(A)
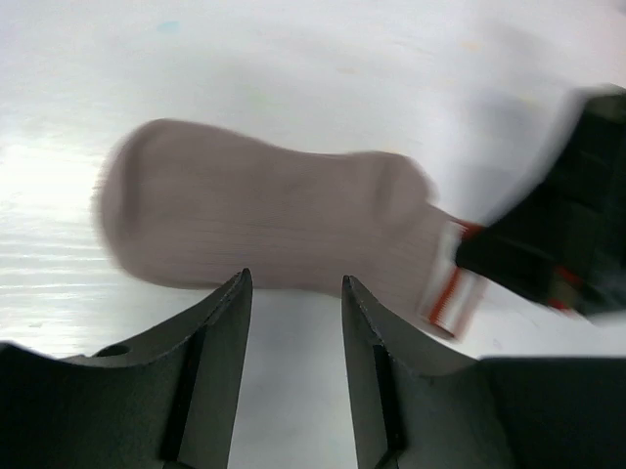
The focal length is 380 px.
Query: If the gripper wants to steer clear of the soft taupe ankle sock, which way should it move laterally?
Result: Right
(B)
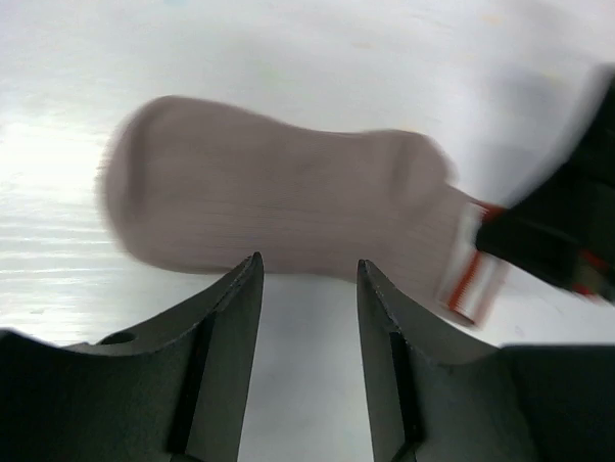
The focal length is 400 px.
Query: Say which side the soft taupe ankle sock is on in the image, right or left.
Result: Left
